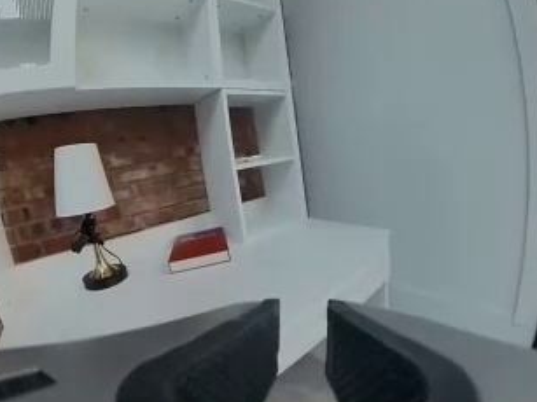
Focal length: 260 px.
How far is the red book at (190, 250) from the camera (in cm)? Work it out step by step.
True size ≈ 17.1 cm
Opposite edges: (169, 255), (226, 243)
Size in pixels = √((226 − 169)² + (255 − 243)²) = 58 px
Depth = focal length × true size ÷ size in pixels = 260 × 17.1 ÷ 58 = 76.7 cm
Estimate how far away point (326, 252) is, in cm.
73.2
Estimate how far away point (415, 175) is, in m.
0.999
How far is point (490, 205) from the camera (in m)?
0.819
